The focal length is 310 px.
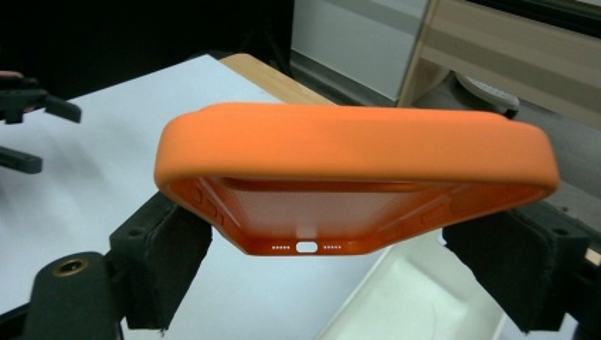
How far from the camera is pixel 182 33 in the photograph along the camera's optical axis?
1.226m

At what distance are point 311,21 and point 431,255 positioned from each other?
164.9 cm

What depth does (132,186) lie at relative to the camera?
1.359 ft

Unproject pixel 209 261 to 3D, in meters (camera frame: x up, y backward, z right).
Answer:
(-0.103, -0.345, -0.102)

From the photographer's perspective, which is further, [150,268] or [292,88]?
[292,88]

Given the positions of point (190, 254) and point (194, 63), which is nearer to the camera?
point (190, 254)

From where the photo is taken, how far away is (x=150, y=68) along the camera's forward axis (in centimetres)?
121.9

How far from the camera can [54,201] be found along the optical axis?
0.388 meters

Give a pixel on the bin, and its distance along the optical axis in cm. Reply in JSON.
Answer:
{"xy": [411, 298], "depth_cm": 32.5}

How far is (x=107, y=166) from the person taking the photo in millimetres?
435

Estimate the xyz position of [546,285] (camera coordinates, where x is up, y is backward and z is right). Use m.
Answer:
(-0.025, -0.065, 0.052)

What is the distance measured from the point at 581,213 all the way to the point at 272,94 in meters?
1.374

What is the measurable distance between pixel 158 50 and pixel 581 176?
1.895m

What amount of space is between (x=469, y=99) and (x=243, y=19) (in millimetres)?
1333

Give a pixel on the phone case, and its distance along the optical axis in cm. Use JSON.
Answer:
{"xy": [355, 155], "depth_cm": 4.6}

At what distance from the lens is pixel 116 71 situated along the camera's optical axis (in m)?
1.123

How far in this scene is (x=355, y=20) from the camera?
1.523 m

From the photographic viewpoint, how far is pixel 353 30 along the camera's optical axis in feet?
5.119

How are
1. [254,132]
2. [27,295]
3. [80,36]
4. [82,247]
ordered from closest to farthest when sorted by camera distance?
[254,132] < [27,295] < [82,247] < [80,36]
